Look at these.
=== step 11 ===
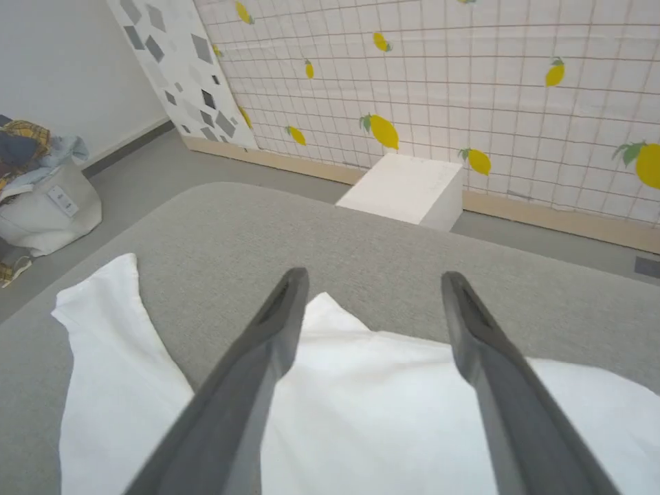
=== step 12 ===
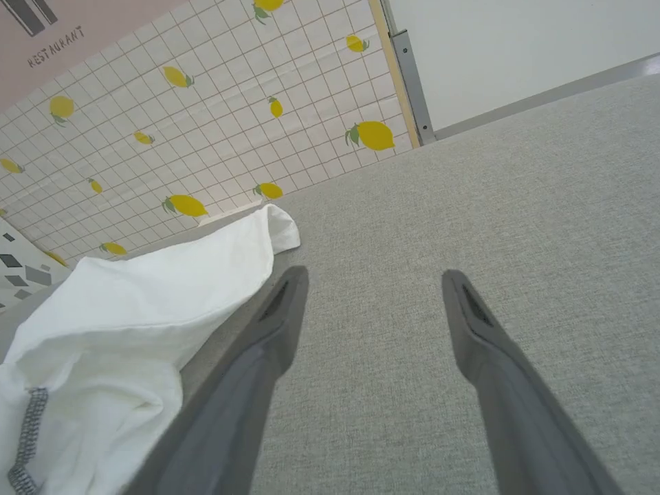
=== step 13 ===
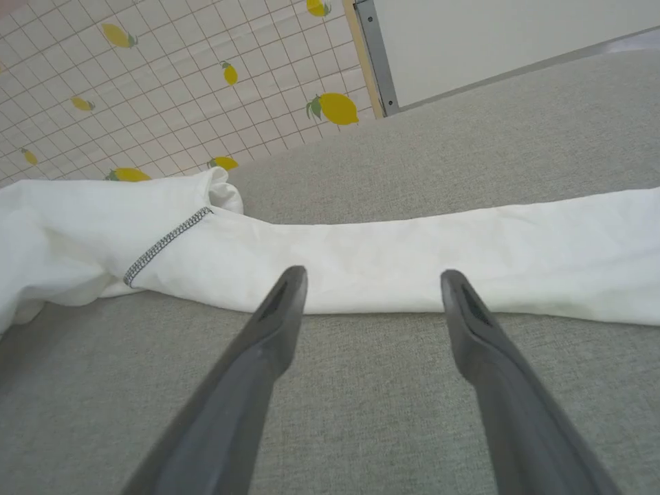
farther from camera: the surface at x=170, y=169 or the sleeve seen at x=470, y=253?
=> Looks like the surface at x=170, y=169.
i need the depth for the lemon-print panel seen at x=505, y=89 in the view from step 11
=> 631 millimetres from the camera.
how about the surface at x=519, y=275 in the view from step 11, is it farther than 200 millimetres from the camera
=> yes
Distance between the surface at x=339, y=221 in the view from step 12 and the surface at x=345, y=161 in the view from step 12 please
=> Around 630 millimetres, point to point.
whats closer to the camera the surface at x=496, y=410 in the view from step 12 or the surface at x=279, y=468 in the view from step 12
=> Should be the surface at x=496, y=410 in the view from step 12.
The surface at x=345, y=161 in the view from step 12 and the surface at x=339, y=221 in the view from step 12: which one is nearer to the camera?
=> It's the surface at x=339, y=221 in the view from step 12.
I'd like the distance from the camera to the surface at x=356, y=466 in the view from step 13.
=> Close to 137 millimetres.
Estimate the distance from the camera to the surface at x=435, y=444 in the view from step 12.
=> Close to 149 millimetres.
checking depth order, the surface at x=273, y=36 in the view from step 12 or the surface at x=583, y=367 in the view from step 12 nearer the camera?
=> Looks like the surface at x=583, y=367 in the view from step 12.
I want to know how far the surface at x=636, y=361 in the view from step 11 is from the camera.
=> I'd estimate 200 millimetres.
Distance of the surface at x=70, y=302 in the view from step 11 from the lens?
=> Close to 406 millimetres.
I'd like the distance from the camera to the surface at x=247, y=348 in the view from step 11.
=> It's about 79 millimetres away.
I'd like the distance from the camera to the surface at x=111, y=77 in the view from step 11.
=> It's roughly 1703 millimetres from the lens.
